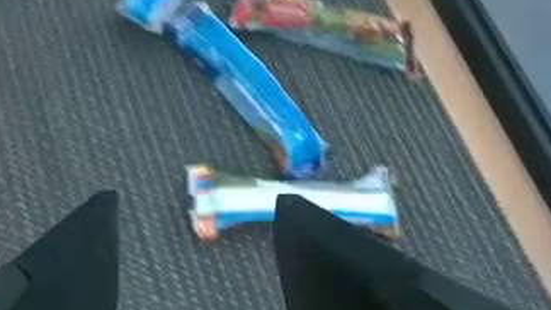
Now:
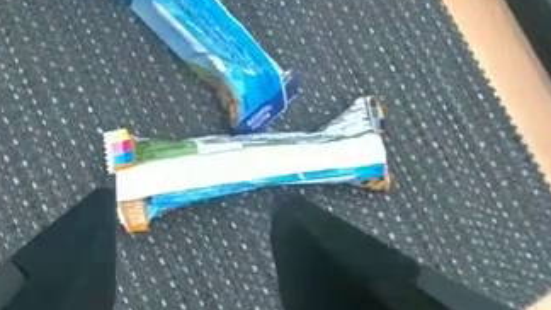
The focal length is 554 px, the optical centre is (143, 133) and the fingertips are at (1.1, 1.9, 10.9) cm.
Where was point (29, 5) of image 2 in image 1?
[143, 73]
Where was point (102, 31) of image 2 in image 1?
[193, 98]
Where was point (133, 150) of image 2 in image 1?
[209, 181]
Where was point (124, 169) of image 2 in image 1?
[202, 194]
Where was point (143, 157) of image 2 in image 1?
[216, 186]
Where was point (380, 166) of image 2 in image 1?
[390, 216]
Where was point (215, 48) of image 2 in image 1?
[275, 116]
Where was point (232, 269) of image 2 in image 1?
[272, 280]
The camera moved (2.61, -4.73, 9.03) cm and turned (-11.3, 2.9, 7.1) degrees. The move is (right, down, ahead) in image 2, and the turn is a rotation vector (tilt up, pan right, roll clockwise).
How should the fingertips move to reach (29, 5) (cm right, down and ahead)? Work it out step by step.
Match in image 1: (143, 73)
Lens distortion: small
With the camera's turn undone = (143, 73) rotated by (11.3, -2.9, -7.1) degrees = (100, -39)
Disparity in x = 100 - 29 = 71 px
Pixels from centre = 100 - 143 = -43 px
Depth = (focal length · move right - pixels from centre · move ahead) / disparity = (554 · 2.61 - (-43) · 9.03) / 71 = (1445.94 - (-388.29)) / 71 = 1834.23 / 71 = 25.8 cm
Right of the camera = (x - centre x) · depth / focal length = (29 - 143) · 25.8 / 554 = -5.3 cm
Down from the camera = (y - centre y) · depth / focal length = (5 - 133) · 25.8 / 554 = -6.0 cm
From the fingertips = (right, down, depth) - fingertips = (-5.3, -6.0, 25.8) - (1.1, 1.9, 10.9) = (-6.4, -7.9, 14.9) cm
Between the fingers? no
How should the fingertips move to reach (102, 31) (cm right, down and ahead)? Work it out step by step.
Match in image 1: (193, 98)
Lens distortion: small
With the camera's turn undone = (193, 98) rotated by (11.3, -2.9, -7.1) degrees = (154, -18)
Disparity in x = 154 - 102 = 52 px
Pixels from centre = 154 - 143 = 11 px
Depth = (focal length · move right - pixels from centre · move ahead) / disparity = (554 · 2.61 - 11 · 9.03) / 52 = (1445.94 - 99.33) / 52 = 1346.61 / 52 = 25.9 cm
Right of the camera = (x - centre x) · depth / focal length = (102 - 143) · 25.9 / 554 = -1.9 cm
Down from the camera = (y - centre y) · depth / focal length = (31 - 133) · 25.9 / 554 = -4.8 cm
From the fingertips = (right, down, depth) - fingertips = (-1.9, -4.8, 25.9) - (1.1, 1.9, 10.9) = (-3.0, -6.7, 15.0) cm
Between the fingers? no
